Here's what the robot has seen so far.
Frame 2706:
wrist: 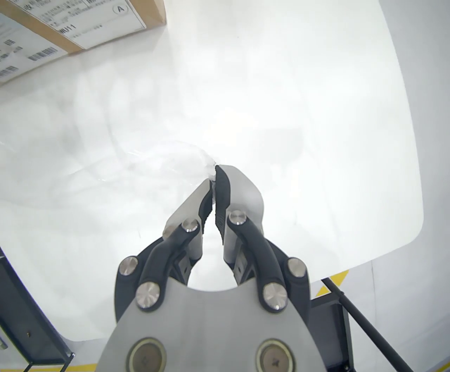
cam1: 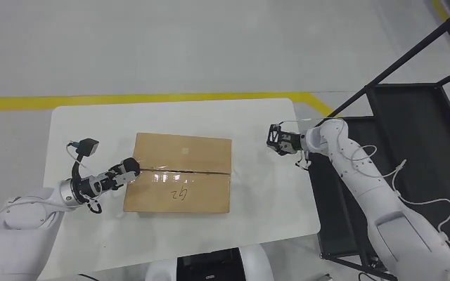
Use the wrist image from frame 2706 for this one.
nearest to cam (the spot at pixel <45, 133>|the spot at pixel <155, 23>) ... spot at pixel <155, 23>
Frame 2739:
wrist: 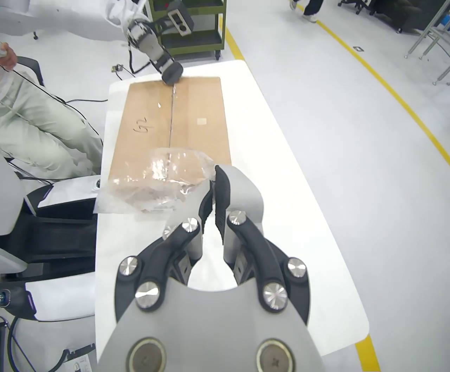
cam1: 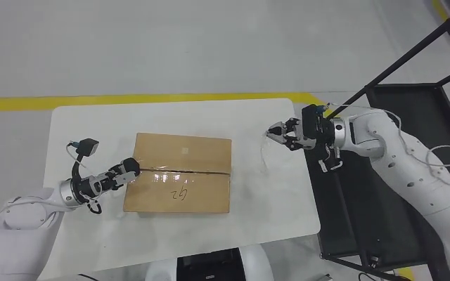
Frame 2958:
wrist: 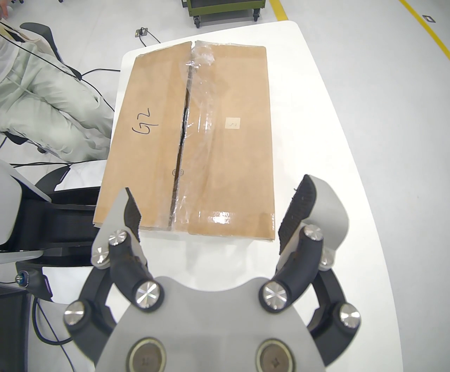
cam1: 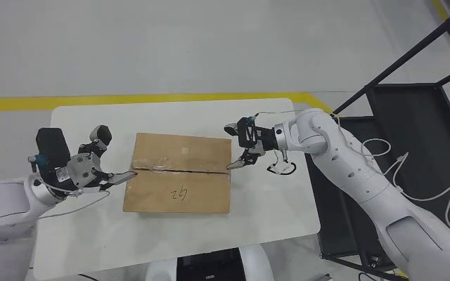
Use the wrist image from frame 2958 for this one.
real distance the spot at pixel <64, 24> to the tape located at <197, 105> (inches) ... 106.3
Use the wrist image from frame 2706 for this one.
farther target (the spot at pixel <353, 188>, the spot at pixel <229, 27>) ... spot at pixel <353, 188>
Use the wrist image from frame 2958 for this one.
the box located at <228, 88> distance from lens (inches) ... 9.9
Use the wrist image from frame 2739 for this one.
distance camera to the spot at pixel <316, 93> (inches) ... 59.5
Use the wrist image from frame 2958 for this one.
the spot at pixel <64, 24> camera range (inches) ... 63.8
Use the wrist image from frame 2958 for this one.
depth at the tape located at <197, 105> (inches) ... 9.7
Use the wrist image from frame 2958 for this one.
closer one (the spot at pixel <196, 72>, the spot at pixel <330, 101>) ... spot at pixel <196, 72>
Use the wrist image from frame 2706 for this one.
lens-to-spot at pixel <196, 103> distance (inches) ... 7.0
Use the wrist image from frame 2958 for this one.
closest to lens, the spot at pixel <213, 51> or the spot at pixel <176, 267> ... spot at pixel <213, 51>
